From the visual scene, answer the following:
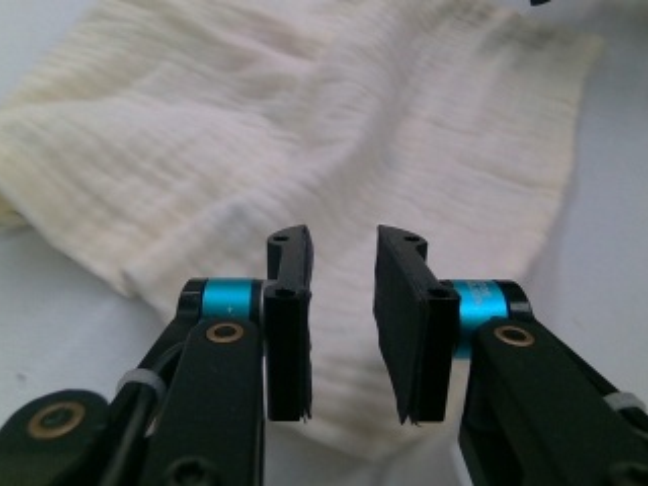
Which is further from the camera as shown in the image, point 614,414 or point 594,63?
point 594,63

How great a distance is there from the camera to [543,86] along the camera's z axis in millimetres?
249

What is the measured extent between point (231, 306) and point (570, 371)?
5.4 cm

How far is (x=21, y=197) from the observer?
0.479 feet

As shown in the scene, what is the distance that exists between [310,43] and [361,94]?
0.162ft

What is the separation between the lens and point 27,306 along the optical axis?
0.154m

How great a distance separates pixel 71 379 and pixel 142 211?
63 mm

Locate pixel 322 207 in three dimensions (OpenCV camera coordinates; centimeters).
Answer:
(-0.1, -1.4, 17.8)

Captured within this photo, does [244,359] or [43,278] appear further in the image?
[43,278]

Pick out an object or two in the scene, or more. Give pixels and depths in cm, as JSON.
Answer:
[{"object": "cloth", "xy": [296, 152], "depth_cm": 18.9}]

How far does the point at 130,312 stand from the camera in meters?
0.156

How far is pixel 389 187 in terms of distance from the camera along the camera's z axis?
199mm

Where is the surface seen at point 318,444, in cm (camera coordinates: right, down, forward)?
(-0.2, 6.2, 13.5)

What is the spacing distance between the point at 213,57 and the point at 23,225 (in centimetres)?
11.8

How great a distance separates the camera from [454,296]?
0.076m

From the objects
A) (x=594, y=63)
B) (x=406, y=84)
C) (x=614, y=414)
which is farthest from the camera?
(x=594, y=63)

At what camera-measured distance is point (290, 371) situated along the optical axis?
3.09 inches

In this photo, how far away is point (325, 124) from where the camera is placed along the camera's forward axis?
0.200 metres
